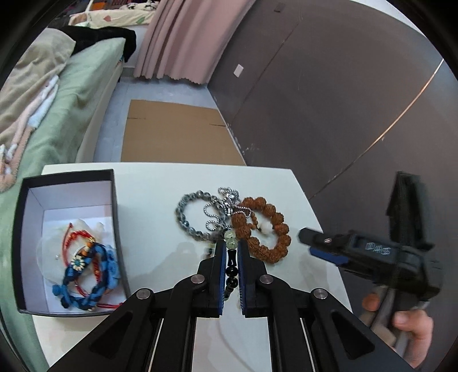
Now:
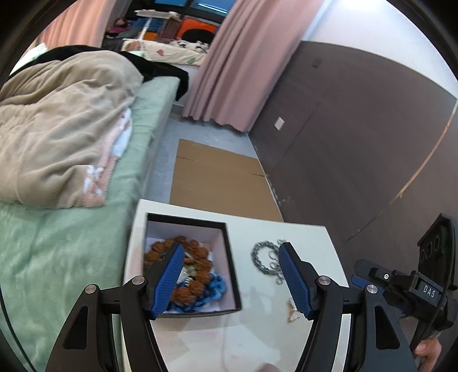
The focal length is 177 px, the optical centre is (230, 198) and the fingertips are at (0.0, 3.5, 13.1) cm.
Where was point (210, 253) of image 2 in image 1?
[108, 218]
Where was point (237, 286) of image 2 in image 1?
[125, 269]
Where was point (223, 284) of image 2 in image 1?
[116, 265]
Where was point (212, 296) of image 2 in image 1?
[107, 285]
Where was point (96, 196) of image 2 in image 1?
[5, 177]
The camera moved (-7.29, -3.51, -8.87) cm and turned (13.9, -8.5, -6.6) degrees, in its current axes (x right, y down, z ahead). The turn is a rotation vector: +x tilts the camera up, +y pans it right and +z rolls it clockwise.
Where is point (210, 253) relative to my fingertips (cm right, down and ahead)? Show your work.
Same point in image 1: (108, 218)
Lens distortion: too large to triangulate
Depth by eye ≈ 24.9 cm
Right of the camera ≈ -2.9 cm
Down from the camera ≈ 8.0 cm
From the fingertips = (right, down, depth) - fingertips = (-2.9, 8.0, 24.9) - (0.0, 3.5, 13.1) = (-2.9, 4.5, 11.8) cm
Between the fingers? no
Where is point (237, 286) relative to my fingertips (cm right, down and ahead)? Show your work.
Same point in image 1: (125, 269)
Lens distortion: too large to triangulate
Depth by eye ≈ 18.1 cm
Right of the camera ≈ 0.8 cm
Down from the camera ≈ 9.9 cm
From the fingertips = (right, down, depth) - fingertips = (0.8, 9.9, 18.1) - (0.0, 3.5, 13.1) = (0.8, 6.4, 5.0) cm
Between the fingers? no
